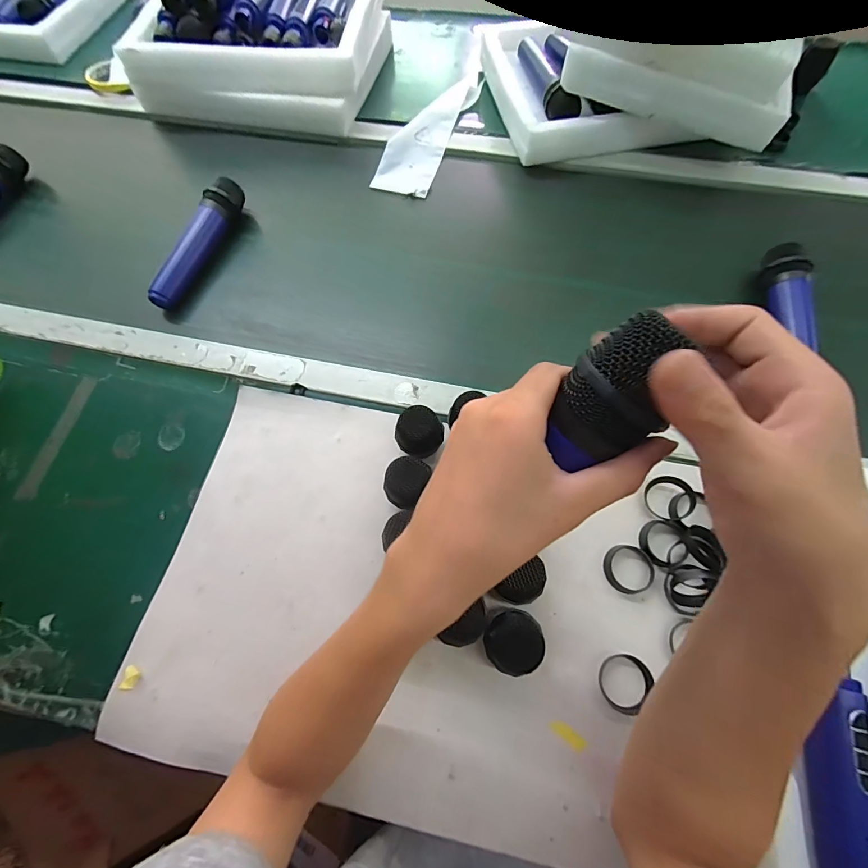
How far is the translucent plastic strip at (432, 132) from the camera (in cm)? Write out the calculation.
Opposite edges: (473, 47), (397, 194)
Real size ≈ 26.2 cm
Size in pixels = sqrt((473 - 397)^2 + (194 - 47)^2) = 165 px
Focal length ≈ 400 px
Distance = focal length * real size / size in pixels = 400 * 26.2 / 165 = 63.5 cm
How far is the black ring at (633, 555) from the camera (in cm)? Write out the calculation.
Opposite edges: (602, 569), (655, 569)
Real size ≈ 4.9 cm
Size in pixels = 655 - 602 = 53 px
Distance = focal length * real size / size in pixels = 400 * 4.9 / 53 = 37.0 cm
